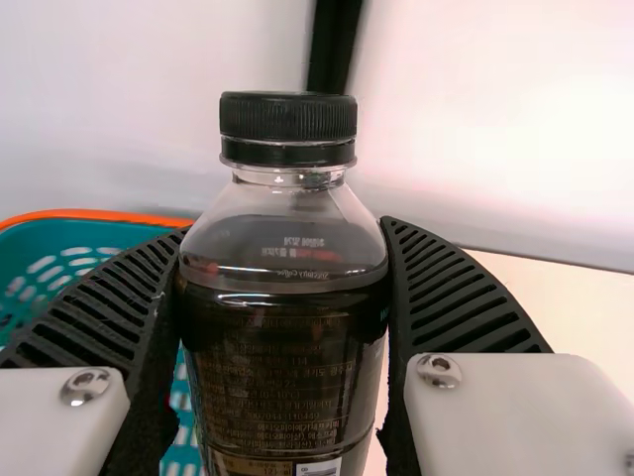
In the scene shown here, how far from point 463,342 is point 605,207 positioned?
1.652 ft

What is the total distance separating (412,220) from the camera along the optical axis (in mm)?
517

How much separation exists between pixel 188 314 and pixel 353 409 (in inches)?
1.99

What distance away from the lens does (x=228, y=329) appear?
0.09 meters

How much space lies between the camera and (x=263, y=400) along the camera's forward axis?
0.314ft

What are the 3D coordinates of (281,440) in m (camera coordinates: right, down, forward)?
(-0.009, 0.054, 0.099)

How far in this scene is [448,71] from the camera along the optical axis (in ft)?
1.15

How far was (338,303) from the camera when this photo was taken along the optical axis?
0.09m

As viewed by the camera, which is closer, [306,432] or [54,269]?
[306,432]

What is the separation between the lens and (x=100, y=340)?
0.08 metres

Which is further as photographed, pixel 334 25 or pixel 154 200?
pixel 154 200

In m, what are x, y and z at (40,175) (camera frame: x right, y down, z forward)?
(-0.379, -0.077, 0.522)

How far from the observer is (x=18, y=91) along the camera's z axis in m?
0.42

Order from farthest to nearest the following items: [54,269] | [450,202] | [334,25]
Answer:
1. [450,202]
2. [54,269]
3. [334,25]

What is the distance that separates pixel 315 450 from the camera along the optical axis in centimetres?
10.2

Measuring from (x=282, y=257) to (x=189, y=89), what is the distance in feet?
1.19

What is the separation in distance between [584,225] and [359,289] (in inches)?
20.59

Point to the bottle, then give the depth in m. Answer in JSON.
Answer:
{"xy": [283, 366], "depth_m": 0.092}
